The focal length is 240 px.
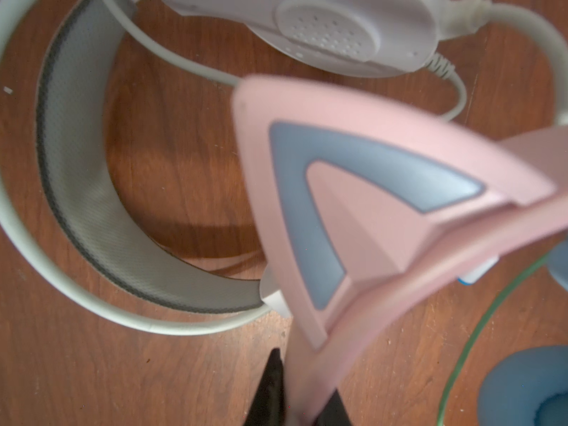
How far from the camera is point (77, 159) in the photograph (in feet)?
0.424

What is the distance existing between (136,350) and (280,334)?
10.9 centimetres

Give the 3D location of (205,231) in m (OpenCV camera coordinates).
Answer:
(-0.056, 0.013, 0.177)

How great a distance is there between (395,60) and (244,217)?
0.423ft

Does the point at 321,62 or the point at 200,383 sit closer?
the point at 321,62

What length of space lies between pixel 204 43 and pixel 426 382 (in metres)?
0.356

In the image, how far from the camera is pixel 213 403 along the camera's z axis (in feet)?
0.674

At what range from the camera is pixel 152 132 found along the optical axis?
0.159 meters

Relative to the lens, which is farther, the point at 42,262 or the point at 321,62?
the point at 321,62

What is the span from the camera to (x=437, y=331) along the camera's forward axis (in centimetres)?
24.0

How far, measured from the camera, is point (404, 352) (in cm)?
23.7

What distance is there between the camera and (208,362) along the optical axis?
197mm

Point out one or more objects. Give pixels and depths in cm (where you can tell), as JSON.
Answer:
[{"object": "white headphones", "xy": [83, 206], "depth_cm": 13.2}, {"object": "pink band", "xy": [422, 265]}]

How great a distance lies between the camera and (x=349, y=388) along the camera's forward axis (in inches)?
9.13

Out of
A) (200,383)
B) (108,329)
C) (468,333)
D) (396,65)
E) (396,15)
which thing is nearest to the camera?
(396,15)

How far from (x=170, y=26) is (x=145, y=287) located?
143 mm

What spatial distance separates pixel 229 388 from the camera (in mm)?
205

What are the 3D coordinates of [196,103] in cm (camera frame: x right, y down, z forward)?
(-5.6, -6.6, 16.0)
